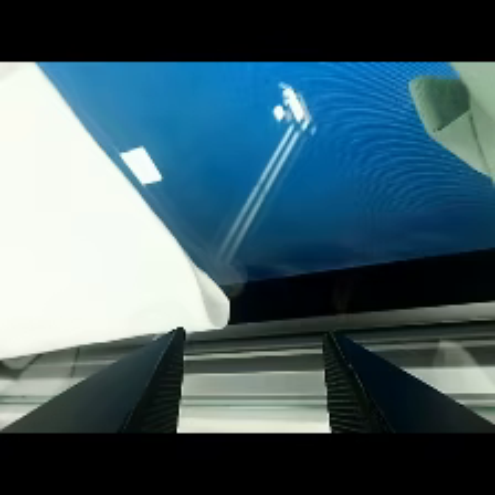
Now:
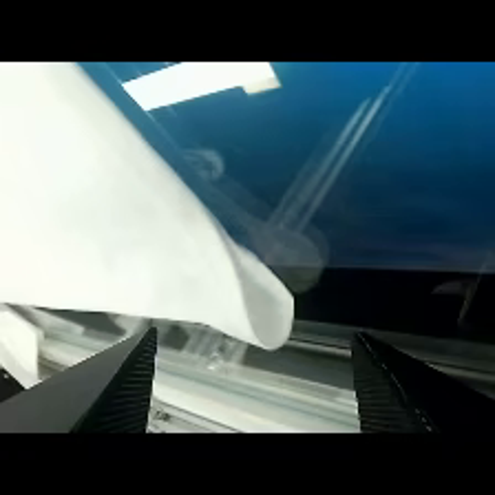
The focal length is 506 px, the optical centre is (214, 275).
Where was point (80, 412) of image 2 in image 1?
on the gripper
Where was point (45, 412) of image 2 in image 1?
on the gripper
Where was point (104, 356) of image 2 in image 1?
on the gripper
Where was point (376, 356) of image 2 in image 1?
on the gripper
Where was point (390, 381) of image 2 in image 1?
on the gripper
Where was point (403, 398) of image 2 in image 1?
on the gripper
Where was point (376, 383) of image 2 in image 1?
on the gripper
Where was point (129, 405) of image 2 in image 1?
on the gripper
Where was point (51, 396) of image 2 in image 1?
on the gripper
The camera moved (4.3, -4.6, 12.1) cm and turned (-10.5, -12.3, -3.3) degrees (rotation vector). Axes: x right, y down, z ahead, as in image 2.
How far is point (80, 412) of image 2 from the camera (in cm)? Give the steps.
Same point in image 1: it moves with the camera, so can't triangulate
Depth by eye ~ 12.5 cm
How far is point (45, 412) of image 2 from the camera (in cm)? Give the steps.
Same point in image 1: it moves with the camera, so can't triangulate
Depth by eye ~ 11.3 cm
